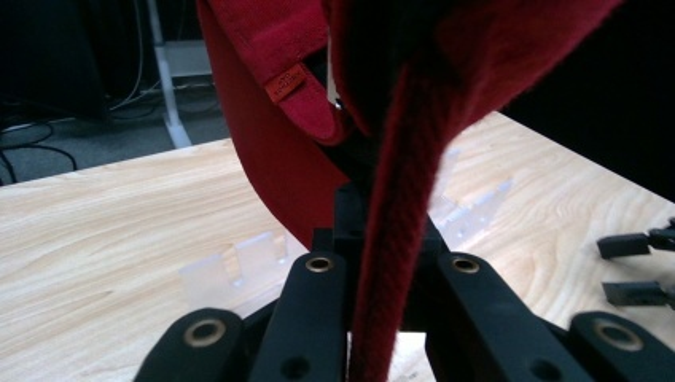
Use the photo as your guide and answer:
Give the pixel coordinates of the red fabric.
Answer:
(414, 159)

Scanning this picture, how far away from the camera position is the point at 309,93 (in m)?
0.150

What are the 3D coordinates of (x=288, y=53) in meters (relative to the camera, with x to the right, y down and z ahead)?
(-0.021, -0.061, 0.151)

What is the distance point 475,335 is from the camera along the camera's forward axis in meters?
0.057

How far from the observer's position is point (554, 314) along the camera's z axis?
1.365ft

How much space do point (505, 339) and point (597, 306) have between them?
1.646 ft

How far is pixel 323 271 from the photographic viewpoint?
0.238ft

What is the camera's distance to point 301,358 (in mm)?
51

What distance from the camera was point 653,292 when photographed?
0.413 metres

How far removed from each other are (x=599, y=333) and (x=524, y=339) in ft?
0.045

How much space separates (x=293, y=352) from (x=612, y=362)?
47mm

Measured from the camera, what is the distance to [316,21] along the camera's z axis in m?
0.148

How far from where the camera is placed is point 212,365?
50mm

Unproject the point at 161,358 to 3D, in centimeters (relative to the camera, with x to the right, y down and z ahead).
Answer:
(-2.6, 2.5, 5.2)

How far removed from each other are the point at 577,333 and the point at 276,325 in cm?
5.0
